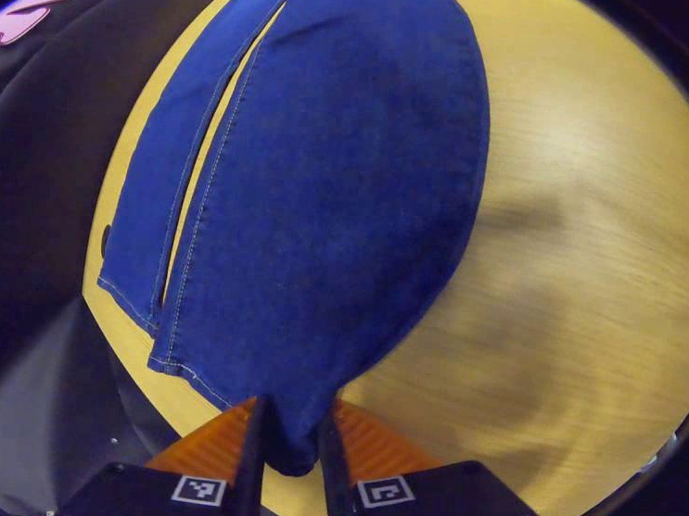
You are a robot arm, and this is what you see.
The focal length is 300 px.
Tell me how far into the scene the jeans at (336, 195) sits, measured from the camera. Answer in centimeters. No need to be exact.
~15cm
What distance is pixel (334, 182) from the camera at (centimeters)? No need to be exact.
~15cm
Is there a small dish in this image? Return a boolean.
false
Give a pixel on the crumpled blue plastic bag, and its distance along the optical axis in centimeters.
no crumpled blue plastic bag visible
